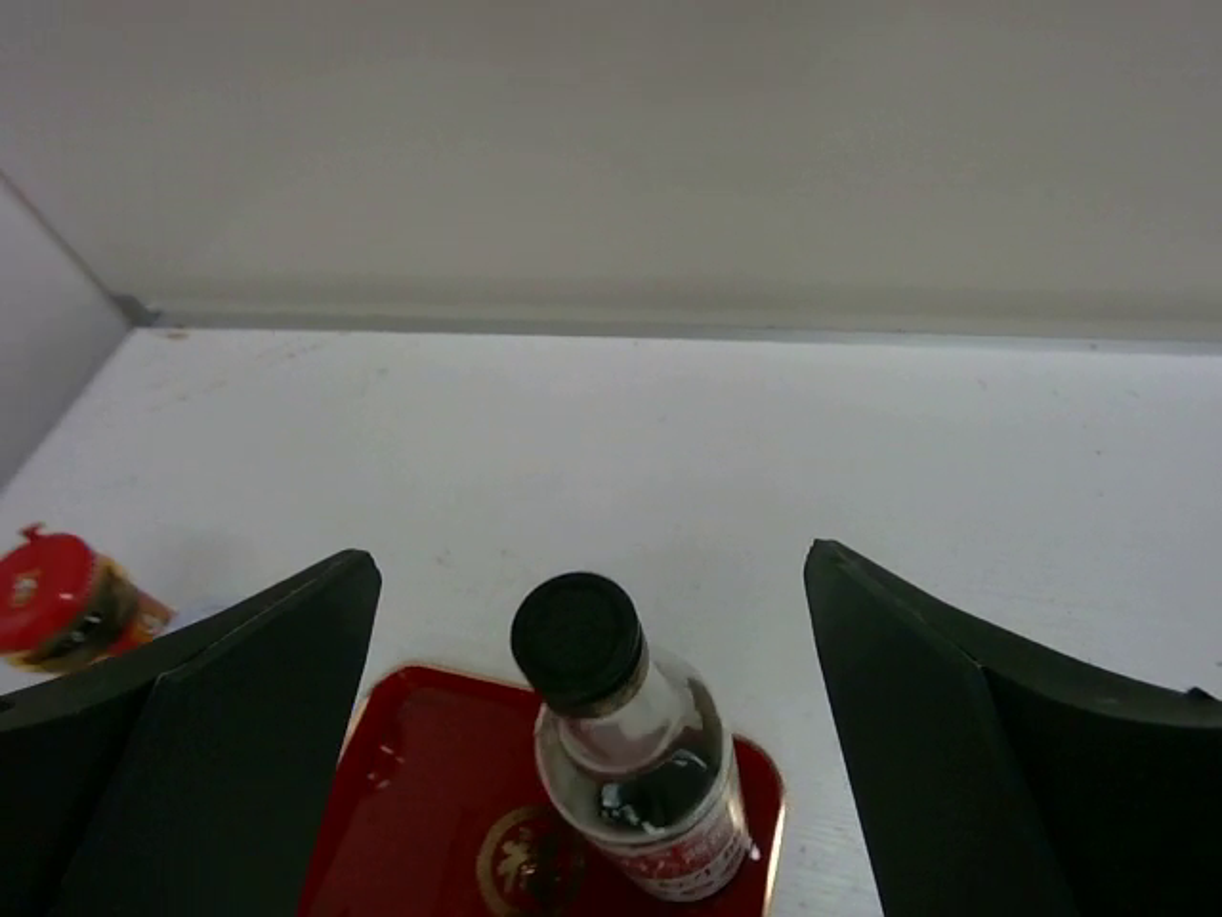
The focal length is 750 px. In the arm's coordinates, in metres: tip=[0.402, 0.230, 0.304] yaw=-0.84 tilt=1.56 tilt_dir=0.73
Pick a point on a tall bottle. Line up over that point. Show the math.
Tall bottle: pixel (634, 746)
Where the gripper would land: (623, 646)
Error right in the picture ≈ -0.006 m
Error up in the picture ≈ -0.007 m
Picture right, in the arm's axes = (cos(yaw), sin(yaw)) = (cos(-0.84), sin(-0.84)) = (0.667, -0.745)
Picture up, in the arm's axes = (-sin(yaw), cos(yaw)) = (0.745, 0.667)
Move = error right * picture right + error up * picture up = -0.006 * (0.667, -0.745) + (-0.007) * (0.745, 0.667) = (-0.009, 0.000) m
Goal = tip + move = (0.402, 0.230) + (-0.009, 0.000) = (0.393, 0.230) m
Distance to move = sqrt((-0.009)^2 + 0.000^2) = 0.009 m
Already lined up (within 0.02 m)? 0.009 < 0.02, so yes
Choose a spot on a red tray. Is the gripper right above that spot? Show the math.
Red tray: pixel (440, 820)
Where the gripper would land: (623, 646)
Error right in the picture ≈ -0.142 m
Error up in the picture ≈ 0.027 m, after correcting for the viewing angle (in raw pixels, the point is below the landing spot)
Picture right, in the arm's axes = (cos(yaw), sin(yaw)) = (cos(-0.84), sin(-0.84)) = (0.667, -0.745)
Picture up, in the arm's axes = (-sin(yaw), cos(yaw)) = (0.745, 0.667)
Move = error right * picture right + error up * picture up = -0.142 * (0.667, -0.745) + 0.027 * (0.745, 0.667) = (-0.075, 0.124) m
Goal = tip + move = (0.402, 0.230) + (-0.075, 0.124) = (0.327, 0.354) m
Distance to move = sqrt((-0.075)^2 + 0.124^2) = 0.145 m
Lined up (within 0.02 m)? 0.145 >= 0.02, so no
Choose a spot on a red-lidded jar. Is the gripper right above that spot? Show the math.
Red-lidded jar: pixel (73, 612)
Where the gripper would land: (623, 646)
Error right in the picture ≈ -0.297 m
Error up in the picture ≈ 0.101 m
Picture right, in the arm's axes = (cos(yaw), sin(yaw)) = (cos(-0.84), sin(-0.84)) = (0.667, -0.745)
Picture up, in the arm's axes = (-sin(yaw), cos(yaw)) = (0.745, 0.667)
Move = error right * picture right + error up * picture up = -0.297 * (0.667, -0.745) + 0.101 * (0.745, 0.667) = (-0.123, 0.289) m
Goal = tip + move = (0.402, 0.230) + (-0.123, 0.289) = (0.279, 0.519) m
Distance to move = sqrt((-0.123)^2 + 0.289^2) = 0.314 m
Lined up (within 0.02 m)? 0.314 >= 0.02, so no
